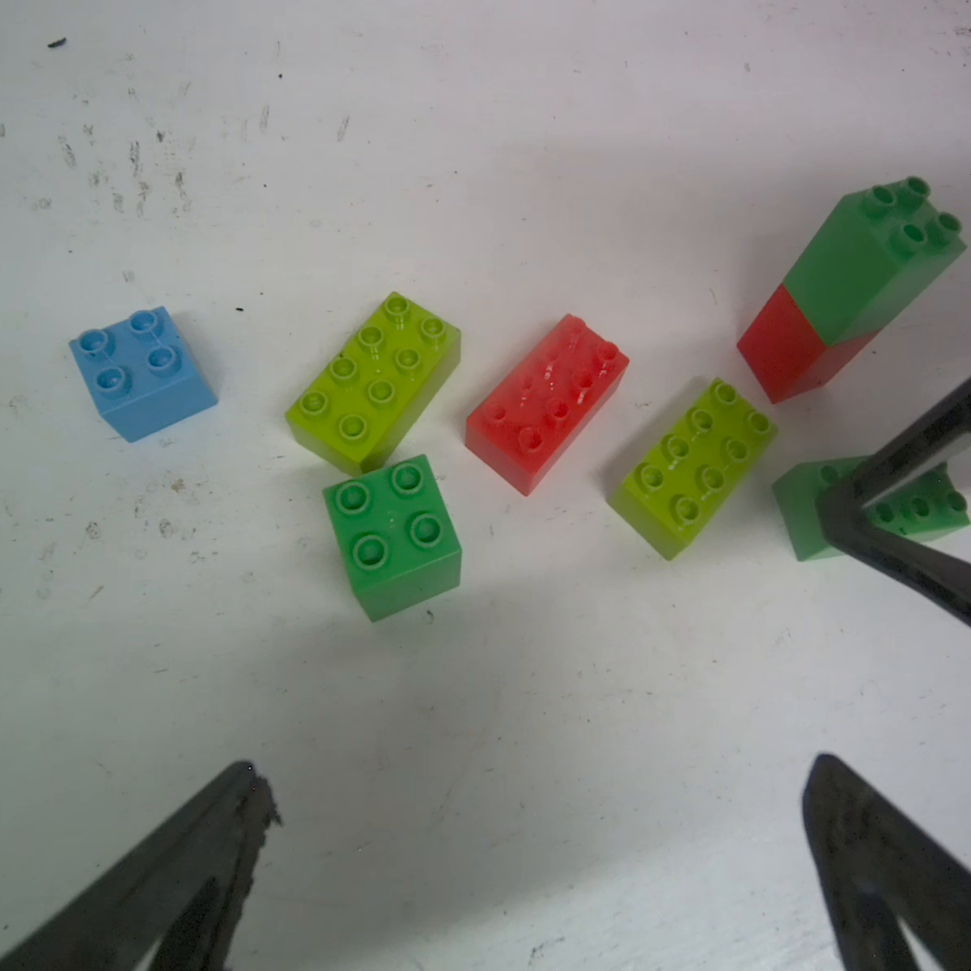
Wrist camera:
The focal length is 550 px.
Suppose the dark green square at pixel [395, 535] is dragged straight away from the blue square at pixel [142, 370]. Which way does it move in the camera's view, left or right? Right
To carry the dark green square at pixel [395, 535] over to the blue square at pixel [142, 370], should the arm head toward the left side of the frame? Yes
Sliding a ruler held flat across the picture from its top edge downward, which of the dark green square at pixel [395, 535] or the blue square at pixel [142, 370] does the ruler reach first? The blue square
